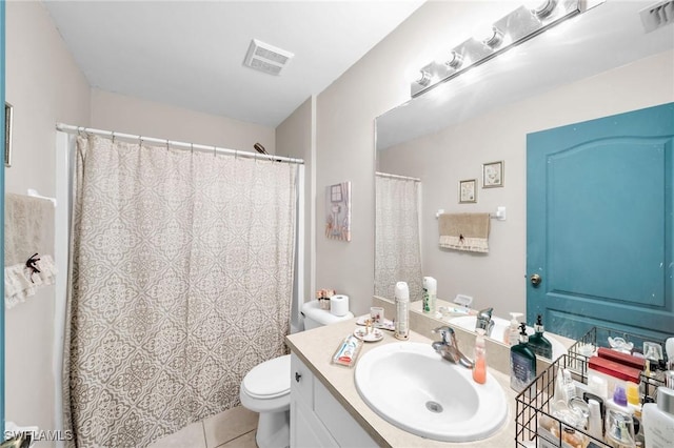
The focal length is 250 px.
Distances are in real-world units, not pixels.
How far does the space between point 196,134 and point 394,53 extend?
1854 millimetres

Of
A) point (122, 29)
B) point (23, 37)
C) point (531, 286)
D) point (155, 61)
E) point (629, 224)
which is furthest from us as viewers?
point (155, 61)

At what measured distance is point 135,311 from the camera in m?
1.53

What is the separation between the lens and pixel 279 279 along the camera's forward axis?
2031 millimetres

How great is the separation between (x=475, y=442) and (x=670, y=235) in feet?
2.21

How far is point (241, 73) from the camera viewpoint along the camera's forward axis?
1736mm

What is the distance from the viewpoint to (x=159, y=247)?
5.27 ft

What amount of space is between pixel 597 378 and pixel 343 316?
46.9 inches

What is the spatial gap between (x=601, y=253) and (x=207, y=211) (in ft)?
6.40

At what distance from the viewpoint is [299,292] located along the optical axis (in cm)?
216

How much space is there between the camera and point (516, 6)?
901 millimetres

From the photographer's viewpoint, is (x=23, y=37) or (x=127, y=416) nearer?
(x=23, y=37)

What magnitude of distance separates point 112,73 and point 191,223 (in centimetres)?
116

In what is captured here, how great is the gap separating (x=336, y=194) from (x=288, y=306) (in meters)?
1.01

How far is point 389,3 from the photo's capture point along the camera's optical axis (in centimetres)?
121

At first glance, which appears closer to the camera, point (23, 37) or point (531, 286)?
point (531, 286)

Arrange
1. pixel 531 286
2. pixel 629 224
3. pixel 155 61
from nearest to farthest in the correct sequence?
pixel 629 224 < pixel 531 286 < pixel 155 61

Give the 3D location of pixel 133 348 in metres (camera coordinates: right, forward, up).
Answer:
(-1.22, 1.52, -0.75)

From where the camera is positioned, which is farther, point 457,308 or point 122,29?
point 122,29

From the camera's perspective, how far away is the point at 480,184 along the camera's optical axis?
95 cm

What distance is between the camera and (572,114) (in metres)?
0.74

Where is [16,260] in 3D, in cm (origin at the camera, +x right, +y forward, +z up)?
(-111, 88, -13)

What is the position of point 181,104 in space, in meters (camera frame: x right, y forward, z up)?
(-1.33, 2.18, 1.02)
